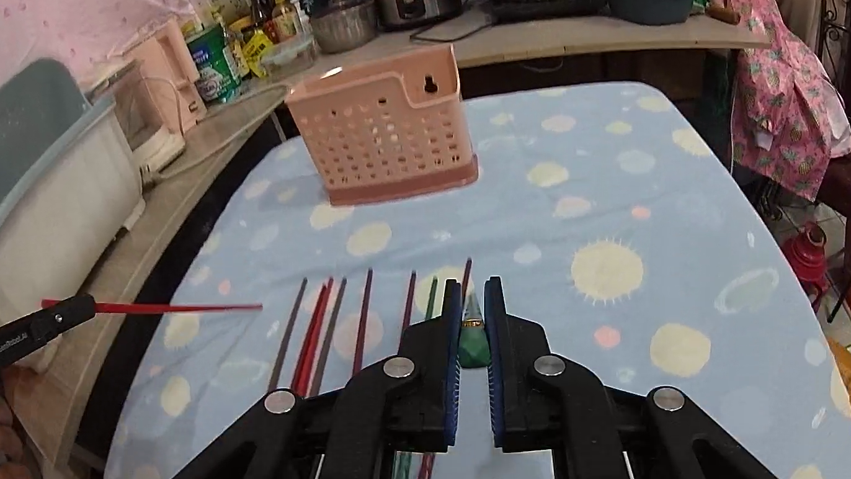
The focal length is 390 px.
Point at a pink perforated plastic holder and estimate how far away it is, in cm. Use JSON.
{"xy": [383, 128], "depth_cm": 38.5}
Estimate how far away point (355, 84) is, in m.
0.35
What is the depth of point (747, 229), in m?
0.29
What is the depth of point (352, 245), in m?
0.39
